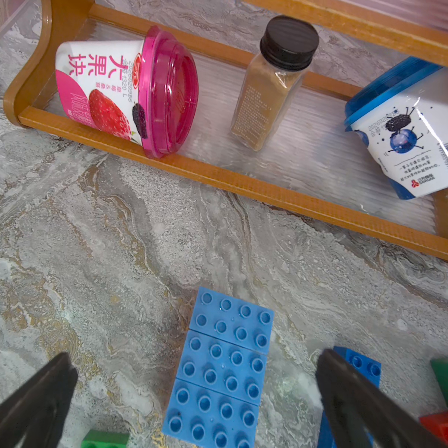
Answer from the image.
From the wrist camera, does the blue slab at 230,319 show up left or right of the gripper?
Right
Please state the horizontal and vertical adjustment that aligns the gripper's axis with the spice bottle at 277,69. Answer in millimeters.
Right: 64 mm, then up: 98 mm
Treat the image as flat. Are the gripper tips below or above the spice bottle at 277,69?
Below
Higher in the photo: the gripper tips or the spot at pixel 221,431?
The gripper tips
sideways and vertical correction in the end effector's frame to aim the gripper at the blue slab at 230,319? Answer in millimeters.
Right: 26 mm, then down: 65 mm
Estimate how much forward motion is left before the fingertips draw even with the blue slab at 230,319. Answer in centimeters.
Around 8.0 cm
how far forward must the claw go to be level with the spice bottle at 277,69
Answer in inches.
Around 6.5 in
